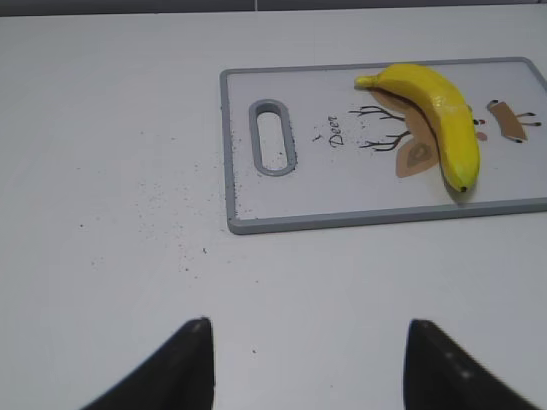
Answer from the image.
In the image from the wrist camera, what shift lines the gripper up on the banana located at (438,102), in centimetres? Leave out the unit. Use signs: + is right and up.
[+12.8, +1.8]
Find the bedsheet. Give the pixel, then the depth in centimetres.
no bedsheet in this image
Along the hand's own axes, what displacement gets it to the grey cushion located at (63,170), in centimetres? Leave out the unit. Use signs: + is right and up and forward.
not found
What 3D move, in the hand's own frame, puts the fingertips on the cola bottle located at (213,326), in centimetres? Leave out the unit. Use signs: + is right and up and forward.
not in view
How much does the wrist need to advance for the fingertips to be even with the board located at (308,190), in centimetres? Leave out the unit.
32.5
